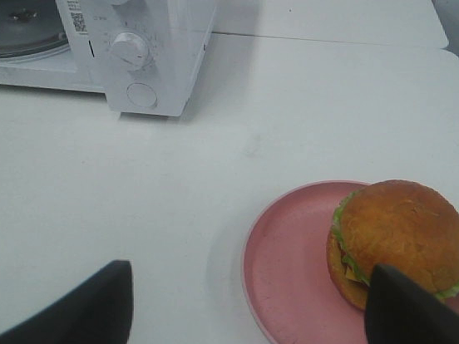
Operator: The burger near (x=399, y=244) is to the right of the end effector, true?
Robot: yes
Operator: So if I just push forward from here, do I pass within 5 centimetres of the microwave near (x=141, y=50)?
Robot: no
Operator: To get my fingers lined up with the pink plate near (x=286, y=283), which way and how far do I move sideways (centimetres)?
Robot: right by 3.5
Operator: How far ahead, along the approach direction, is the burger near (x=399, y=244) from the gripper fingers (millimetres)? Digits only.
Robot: 167
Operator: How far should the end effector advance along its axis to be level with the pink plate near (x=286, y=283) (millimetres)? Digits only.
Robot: 228
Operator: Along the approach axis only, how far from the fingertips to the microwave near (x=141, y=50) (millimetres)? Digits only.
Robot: 362
